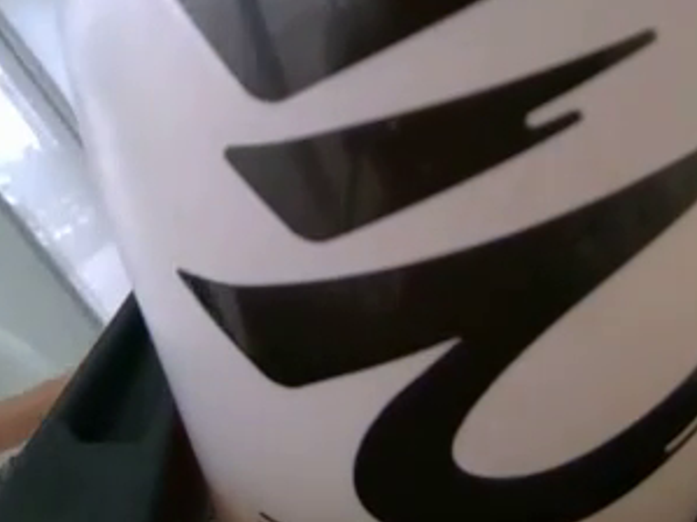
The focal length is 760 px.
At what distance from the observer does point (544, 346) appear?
6.1cm

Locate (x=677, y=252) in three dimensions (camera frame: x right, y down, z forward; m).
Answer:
(0.025, -0.001, 0.057)

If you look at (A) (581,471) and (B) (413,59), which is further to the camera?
(A) (581,471)

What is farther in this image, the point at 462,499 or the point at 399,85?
the point at 462,499

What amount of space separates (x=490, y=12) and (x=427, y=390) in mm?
31

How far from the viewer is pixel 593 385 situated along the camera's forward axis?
64mm

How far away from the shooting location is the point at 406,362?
2.48 inches

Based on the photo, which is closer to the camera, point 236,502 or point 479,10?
point 479,10

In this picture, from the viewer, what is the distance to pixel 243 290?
6.3 centimetres

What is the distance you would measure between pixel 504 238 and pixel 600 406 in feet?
0.07

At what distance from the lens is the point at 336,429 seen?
69 mm

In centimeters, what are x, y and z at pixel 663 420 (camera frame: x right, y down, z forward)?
(2.8, 1.4, 6.8)

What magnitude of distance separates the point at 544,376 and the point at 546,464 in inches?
0.43

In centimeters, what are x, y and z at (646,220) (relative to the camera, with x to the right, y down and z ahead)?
(2.2, -0.3, 5.5)

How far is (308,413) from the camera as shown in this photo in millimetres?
69

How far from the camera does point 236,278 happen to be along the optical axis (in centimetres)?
6.3

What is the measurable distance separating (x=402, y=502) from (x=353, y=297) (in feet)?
0.08

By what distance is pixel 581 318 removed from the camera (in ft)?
0.20

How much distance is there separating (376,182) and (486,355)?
0.058ft

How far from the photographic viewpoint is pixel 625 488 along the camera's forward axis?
0.07 meters
